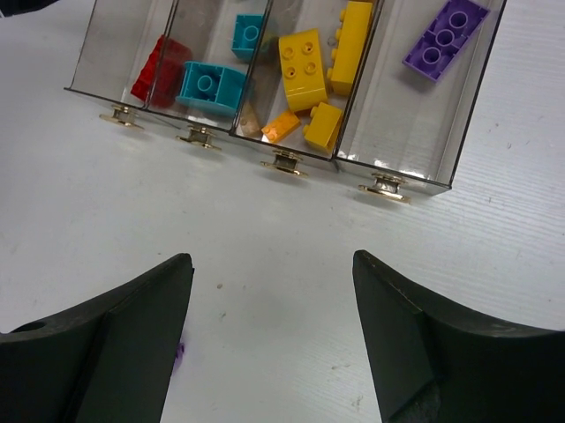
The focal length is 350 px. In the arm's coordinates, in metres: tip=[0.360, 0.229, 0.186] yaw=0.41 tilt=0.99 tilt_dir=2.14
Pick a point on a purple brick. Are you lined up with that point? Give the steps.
Purple brick: pixel (445, 38)
Where the gripper would land if lowered straight down: (323, 252)
Error right in the picture ≈ 0.102 m
Error up in the picture ≈ 0.163 m
Picture right, in the arm's axes = (cos(yaw), sin(yaw)) = (cos(0.41), sin(0.41)) = (0.917, 0.399)
Picture up, in the arm's axes = (-sin(yaw), cos(yaw)) = (-0.399, 0.917)
Move = error right · picture right + error up · picture up = 0.102 · (0.917, 0.399) + 0.163 · (-0.399, 0.917) = (0.028, 0.190) m
Target = tip + move = (0.360, 0.229) + (0.028, 0.190) = (0.388, 0.419) m
Length of the move = √(0.028² + 0.190²) = 0.192 m
Lined up (within 0.02 m)? 0.192 ≥ 0.02, so no
